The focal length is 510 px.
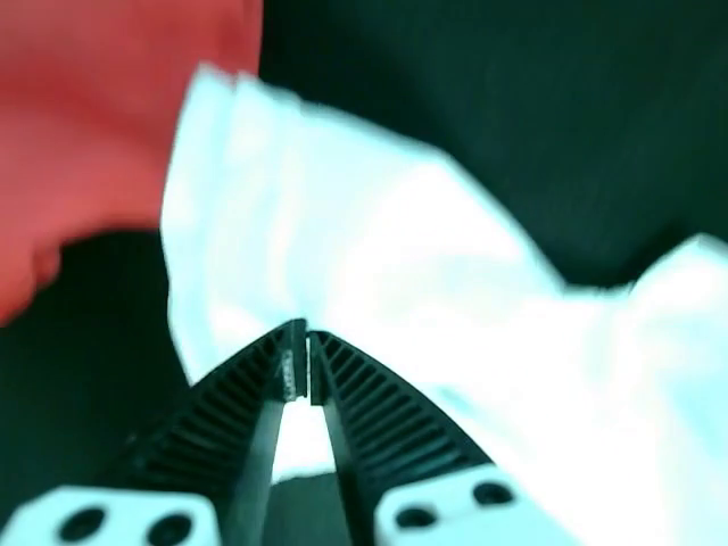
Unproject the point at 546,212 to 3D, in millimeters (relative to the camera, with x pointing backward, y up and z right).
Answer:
(-196, 24, 70)

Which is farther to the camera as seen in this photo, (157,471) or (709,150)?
(709,150)

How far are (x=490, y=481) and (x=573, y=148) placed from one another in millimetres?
148

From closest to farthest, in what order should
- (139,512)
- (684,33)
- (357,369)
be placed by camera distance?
(139,512) → (357,369) → (684,33)

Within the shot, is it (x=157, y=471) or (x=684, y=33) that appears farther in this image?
(x=684, y=33)

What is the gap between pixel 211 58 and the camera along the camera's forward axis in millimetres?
196

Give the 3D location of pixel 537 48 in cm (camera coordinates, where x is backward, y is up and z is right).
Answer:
(-18.8, 8.2, 6.3)

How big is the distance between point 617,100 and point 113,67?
0.19 metres

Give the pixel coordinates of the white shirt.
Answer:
(398, 284)

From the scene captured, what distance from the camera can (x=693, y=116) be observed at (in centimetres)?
18.6

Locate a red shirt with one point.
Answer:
[102, 125]

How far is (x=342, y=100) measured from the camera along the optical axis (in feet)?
0.65

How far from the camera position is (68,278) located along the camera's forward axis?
0.20 metres

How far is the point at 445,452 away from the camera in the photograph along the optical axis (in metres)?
0.09

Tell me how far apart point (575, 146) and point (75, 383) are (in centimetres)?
21.8

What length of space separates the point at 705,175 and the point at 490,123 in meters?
0.08

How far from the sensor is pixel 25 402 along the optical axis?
215mm

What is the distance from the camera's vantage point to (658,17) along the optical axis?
0.598 ft

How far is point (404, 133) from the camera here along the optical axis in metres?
0.20
